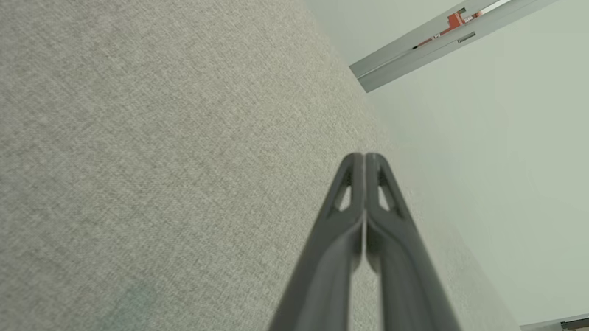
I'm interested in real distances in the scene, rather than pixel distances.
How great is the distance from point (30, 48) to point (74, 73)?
18 mm

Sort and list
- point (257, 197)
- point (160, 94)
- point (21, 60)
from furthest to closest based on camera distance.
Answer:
point (257, 197)
point (160, 94)
point (21, 60)

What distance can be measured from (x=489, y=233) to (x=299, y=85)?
0.84 metres

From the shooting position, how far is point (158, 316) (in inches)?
6.42

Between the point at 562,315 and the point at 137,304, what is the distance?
132.5 cm

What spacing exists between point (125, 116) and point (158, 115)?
1.6 cm

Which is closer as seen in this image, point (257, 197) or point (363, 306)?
point (257, 197)

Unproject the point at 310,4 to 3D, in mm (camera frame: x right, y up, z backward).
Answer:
(32, 318, -693)

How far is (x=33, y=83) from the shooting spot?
156 mm

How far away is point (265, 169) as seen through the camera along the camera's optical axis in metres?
0.23

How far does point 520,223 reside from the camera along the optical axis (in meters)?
0.86

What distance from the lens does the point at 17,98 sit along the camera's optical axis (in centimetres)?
15.1

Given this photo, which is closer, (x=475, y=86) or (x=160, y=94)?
(x=160, y=94)

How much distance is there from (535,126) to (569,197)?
0.23m

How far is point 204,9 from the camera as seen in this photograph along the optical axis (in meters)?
0.25

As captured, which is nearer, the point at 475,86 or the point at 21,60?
the point at 21,60

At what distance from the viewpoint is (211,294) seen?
0.597ft

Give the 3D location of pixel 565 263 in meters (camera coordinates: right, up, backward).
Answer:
(0.748, -0.278, -0.895)

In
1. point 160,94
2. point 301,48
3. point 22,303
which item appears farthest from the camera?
point 301,48

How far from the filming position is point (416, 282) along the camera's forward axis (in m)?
0.06

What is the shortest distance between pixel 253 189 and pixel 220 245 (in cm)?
4.2

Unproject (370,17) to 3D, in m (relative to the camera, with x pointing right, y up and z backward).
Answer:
(0.147, 0.289, -0.670)

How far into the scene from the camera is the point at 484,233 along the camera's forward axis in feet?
3.00
